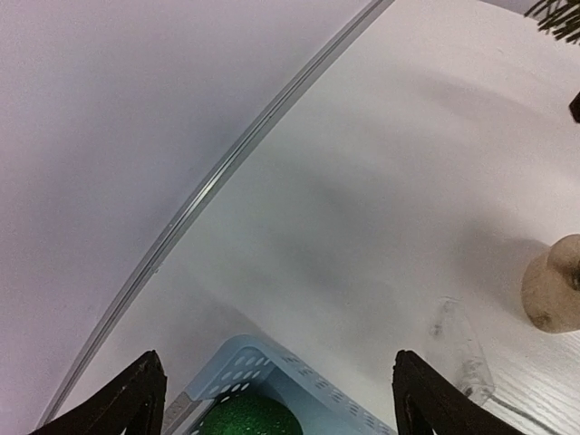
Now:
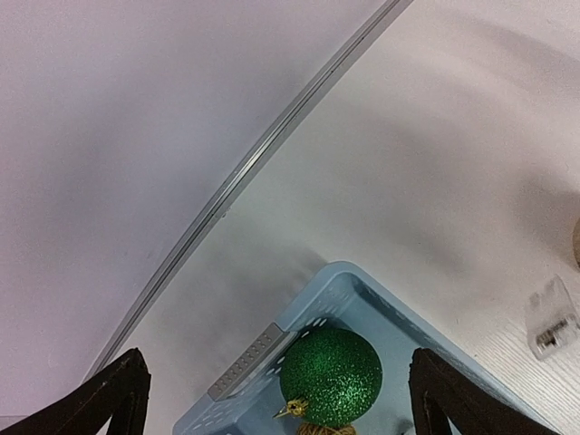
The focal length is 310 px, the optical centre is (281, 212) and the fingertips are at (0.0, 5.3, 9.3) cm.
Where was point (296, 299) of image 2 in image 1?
[205, 370]
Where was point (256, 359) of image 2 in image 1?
[169, 425]
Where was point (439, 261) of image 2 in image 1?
[370, 323]
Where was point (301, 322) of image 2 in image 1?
[213, 390]
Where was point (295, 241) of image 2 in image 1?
[223, 299]
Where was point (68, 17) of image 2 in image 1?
out of view
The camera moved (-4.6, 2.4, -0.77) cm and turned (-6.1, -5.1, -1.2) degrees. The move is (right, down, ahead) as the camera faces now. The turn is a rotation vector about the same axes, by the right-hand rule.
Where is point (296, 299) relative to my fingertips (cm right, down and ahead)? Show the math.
Match in image 1: (205, 370)
Lens distortion: too large to triangulate
Depth ≈ 20.2 cm
Right of the camera ≈ 1.0 cm
Down from the camera ≈ 5.9 cm
From the fingertips = (right, down, depth) - fingertips = (1.0, 5.9, 20.2) - (0.0, 5.3, 9.3) = (1.0, 0.6, 10.9) cm
Would the fingertips close on that exact spot? no
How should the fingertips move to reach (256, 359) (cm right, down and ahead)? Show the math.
Match in image 1: (169, 425)
Lens distortion: too large to triangulate
Depth ≈ 19.8 cm
Right of the camera ≈ -1.8 cm
Down from the camera ≈ 10.2 cm
From the fingertips = (right, down, depth) - fingertips = (-1.8, 10.2, 19.8) - (0.0, 5.3, 9.3) = (-1.8, 4.9, 10.5) cm
Would the fingertips close on that exact spot? no
